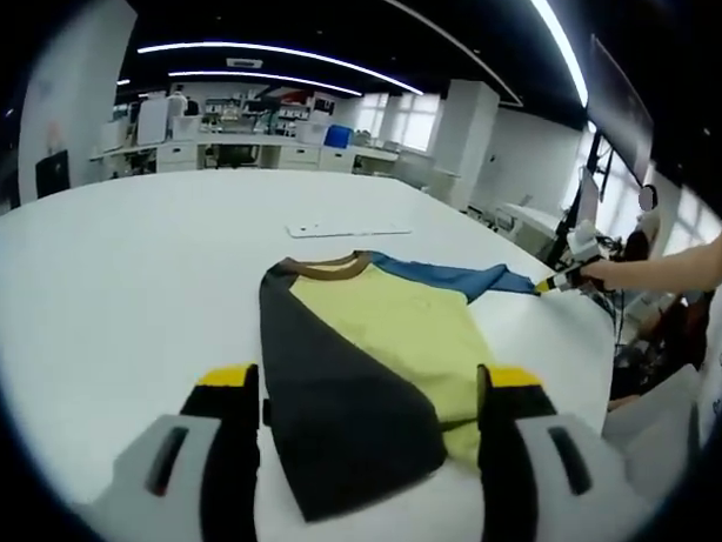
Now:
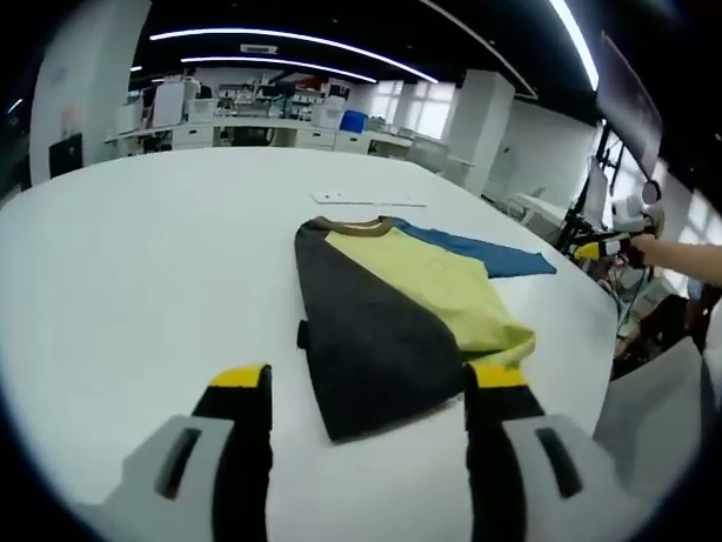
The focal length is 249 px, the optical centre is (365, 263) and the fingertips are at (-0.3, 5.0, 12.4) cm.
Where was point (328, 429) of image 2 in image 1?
[302, 510]
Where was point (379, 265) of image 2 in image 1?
[349, 317]
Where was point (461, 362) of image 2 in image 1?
[441, 433]
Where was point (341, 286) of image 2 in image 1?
[304, 353]
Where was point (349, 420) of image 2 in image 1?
[323, 497]
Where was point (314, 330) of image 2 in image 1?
[276, 409]
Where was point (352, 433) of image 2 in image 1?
[328, 511]
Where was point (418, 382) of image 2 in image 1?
[394, 447]
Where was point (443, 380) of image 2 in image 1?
[423, 450]
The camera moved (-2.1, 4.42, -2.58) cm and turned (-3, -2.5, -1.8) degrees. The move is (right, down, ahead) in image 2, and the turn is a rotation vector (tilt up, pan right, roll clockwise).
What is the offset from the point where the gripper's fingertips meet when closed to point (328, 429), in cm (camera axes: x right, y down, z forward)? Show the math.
In image 1: (302, 510)
Lens distortion: too large to triangulate
Depth by eye ≈ 14.2 cm
Right of the camera ≈ -2.5 cm
Down from the camera ≈ 11.4 cm
From the fingertips = (right, down, depth) - fingertips = (-2.5, 11.4, 14.2) - (-0.3, 5.0, 12.4) = (-2.2, 6.4, 1.8) cm
Between the fingers? no
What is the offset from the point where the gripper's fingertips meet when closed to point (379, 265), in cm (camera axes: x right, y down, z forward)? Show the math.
In image 1: (349, 317)
Lens distortion: small
With the camera's turn undone = (349, 317) rotated by (3, 2.5, 1.8) degrees = (359, 303)
Shift in y = 303 - 265 = 38 px
Pixels from centre = 303 - 263 = 40 px
Depth = (focal length × move down - pixels from centre × move ahead) / shift = (249 × 4.42 - 40 × (-2.58)) / 38 = (1100.58 - (-103.2)) / 38 = 1203.78 / 38 = 31.7 cm
Right of the camera = (x - centre x) × depth / focal length = (379 - 365) × 31.7 / 249 = 1.8 cm
Down from the camera = (y - centre y) × depth / focal length = (265 - 263) × 31.7 / 249 = 0.3 cm
From the fingertips = (right, down, depth) - fingertips = (1.8, 0.3, 31.7) - (-0.3, 5.0, 12.4) = (2.1, -4.7, 19.3) cm
Between the fingers? no
